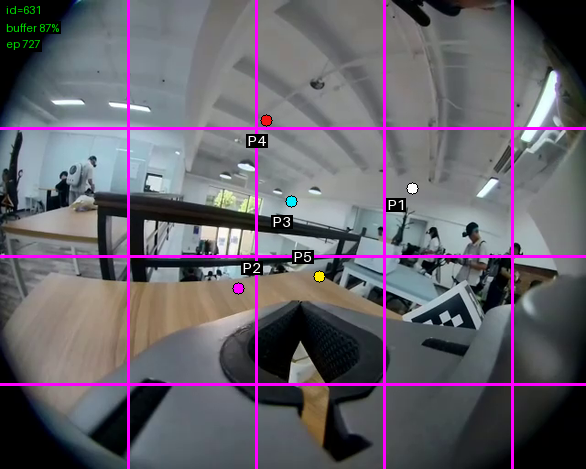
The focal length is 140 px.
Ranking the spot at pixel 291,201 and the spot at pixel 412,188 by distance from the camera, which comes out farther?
the spot at pixel 291,201
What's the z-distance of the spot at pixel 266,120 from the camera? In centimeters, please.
around 332 cm
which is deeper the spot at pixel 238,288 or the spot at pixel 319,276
the spot at pixel 319,276
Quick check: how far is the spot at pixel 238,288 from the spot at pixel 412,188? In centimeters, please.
around 577 cm
